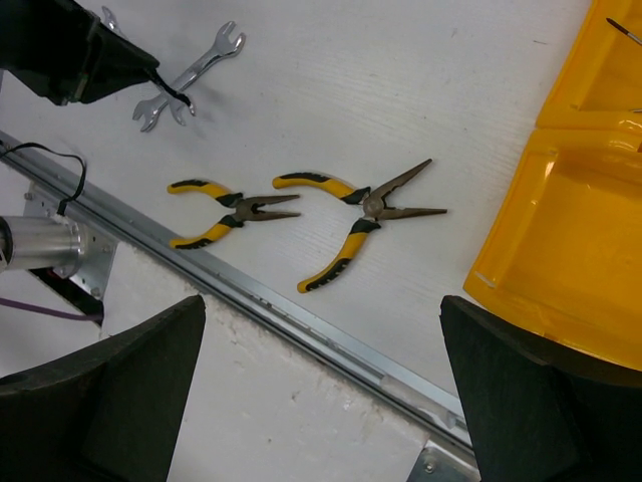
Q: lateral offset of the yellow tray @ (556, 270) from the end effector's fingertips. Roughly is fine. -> 17cm right
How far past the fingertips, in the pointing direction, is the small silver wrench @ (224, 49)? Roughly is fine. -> 34cm
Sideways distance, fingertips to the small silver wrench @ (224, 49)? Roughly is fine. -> 10cm left
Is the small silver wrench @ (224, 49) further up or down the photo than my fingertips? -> up
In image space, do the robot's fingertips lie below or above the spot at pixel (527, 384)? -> above
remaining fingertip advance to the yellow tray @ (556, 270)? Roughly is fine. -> 9cm
